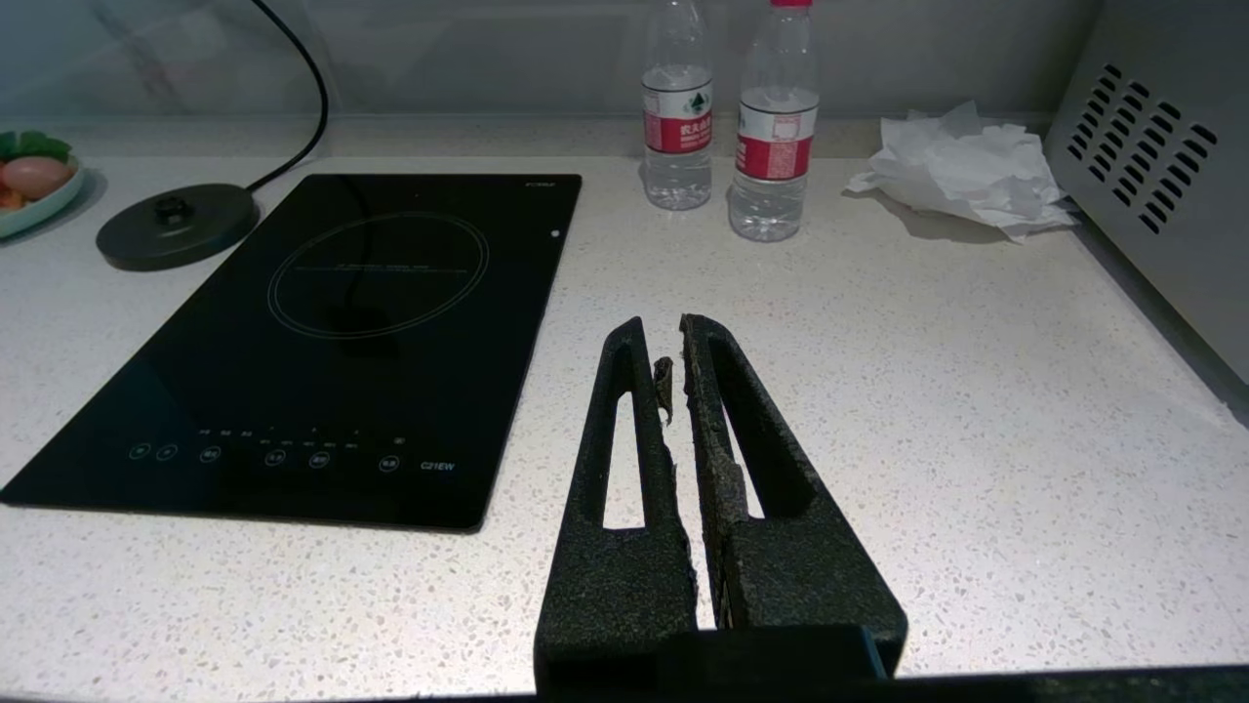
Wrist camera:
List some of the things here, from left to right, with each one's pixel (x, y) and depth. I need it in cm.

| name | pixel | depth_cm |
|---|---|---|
| black induction cooktop | [363, 355] | 46.7 |
| clear plastic water bottle | [677, 76] | 53.1 |
| clear plastic water bottle | [780, 99] | 48.5 |
| crumpled white tissue | [990, 173] | 55.9 |
| gray metal appliance | [1148, 136] | 46.8 |

